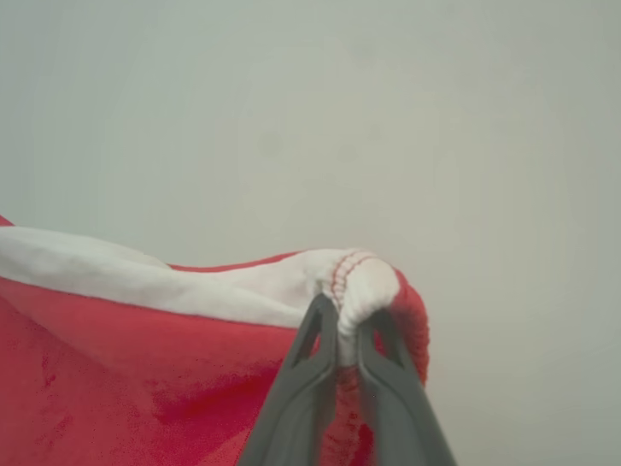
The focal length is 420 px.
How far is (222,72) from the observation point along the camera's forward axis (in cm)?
51.5

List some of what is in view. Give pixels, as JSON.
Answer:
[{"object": "garment", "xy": [97, 398]}]

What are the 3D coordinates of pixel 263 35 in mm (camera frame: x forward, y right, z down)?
(485, -47, -207)

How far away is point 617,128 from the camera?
320 millimetres

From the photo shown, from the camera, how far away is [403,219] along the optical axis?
0.426 m

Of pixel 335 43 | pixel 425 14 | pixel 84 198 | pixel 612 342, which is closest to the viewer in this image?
pixel 612 342

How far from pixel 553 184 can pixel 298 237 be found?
0.266 m

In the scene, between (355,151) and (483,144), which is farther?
(355,151)

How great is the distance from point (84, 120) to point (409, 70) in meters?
0.458

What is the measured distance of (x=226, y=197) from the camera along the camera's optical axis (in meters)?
0.526

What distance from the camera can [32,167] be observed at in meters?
0.698

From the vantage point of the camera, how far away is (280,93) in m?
0.484

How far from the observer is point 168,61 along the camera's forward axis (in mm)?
549

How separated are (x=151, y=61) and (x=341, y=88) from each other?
25.7 cm

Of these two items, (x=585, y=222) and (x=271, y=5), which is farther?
(x=271, y=5)

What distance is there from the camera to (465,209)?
15.48 inches

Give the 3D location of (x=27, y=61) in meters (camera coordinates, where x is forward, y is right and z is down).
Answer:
(0.676, -0.401, -0.241)

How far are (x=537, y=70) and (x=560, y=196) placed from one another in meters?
0.106
